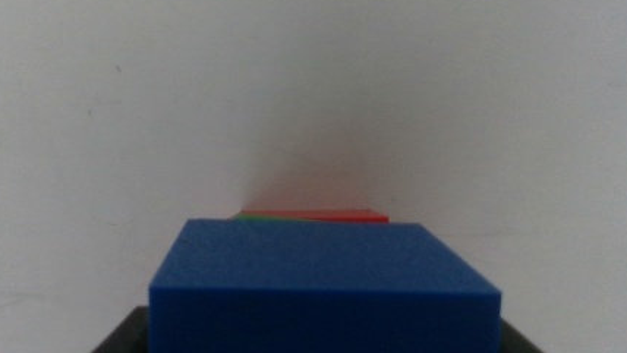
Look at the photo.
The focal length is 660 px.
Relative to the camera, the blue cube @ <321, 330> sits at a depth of 10 cm.
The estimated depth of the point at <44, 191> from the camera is 24 cm.
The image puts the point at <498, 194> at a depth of 25 cm.
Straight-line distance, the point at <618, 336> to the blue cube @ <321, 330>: 19 cm.
